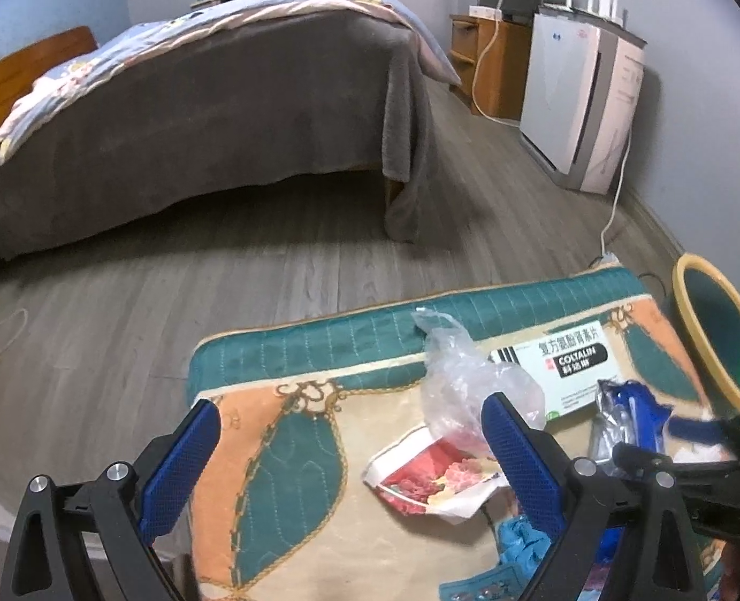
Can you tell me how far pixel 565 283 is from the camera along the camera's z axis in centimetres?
30.3

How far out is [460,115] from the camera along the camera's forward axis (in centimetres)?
129.8

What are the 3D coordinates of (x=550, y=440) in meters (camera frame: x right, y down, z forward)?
(0.053, 0.040, 0.078)

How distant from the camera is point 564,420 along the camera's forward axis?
22.7 centimetres

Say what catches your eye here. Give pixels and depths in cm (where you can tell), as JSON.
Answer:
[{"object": "white box", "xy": [562, 365], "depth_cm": 23.7}, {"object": "blue glove", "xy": [523, 538], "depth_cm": 16.1}, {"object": "crumpled clear bag", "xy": [464, 378]}, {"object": "blister pack", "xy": [481, 596]}, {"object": "red wrapper", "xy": [429, 477], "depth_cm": 18.9}]

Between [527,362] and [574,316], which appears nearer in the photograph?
[527,362]

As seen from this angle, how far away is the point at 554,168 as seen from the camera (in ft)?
3.012

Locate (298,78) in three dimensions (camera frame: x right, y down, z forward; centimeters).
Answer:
(-12.4, -40.7, 49.2)

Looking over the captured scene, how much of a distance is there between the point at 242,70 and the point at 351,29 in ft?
0.707

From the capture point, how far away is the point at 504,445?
3.57 inches

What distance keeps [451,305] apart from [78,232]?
41.42 inches

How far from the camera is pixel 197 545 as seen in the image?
165 mm

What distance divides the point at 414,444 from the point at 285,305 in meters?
0.446

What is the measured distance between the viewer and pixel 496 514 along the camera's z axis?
18.8cm

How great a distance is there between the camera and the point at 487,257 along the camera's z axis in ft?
2.240

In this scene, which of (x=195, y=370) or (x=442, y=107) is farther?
(x=442, y=107)
